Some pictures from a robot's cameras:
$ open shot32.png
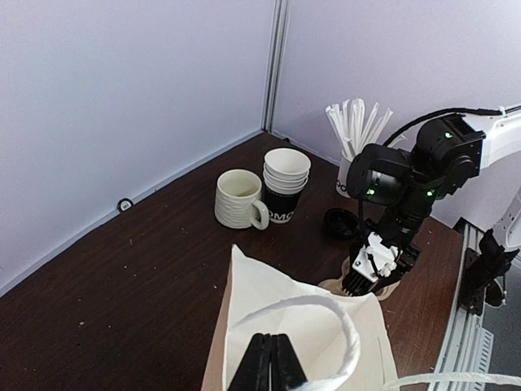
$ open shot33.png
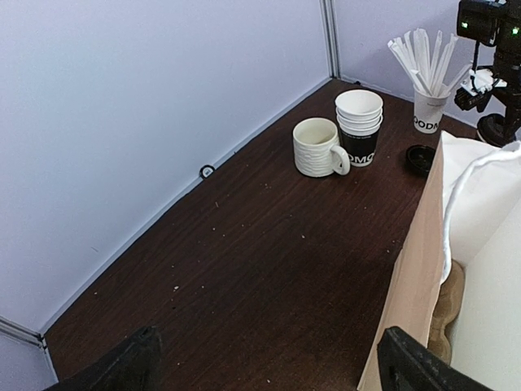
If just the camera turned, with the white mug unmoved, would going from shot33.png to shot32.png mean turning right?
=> yes
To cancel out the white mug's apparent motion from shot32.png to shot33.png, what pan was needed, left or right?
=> right
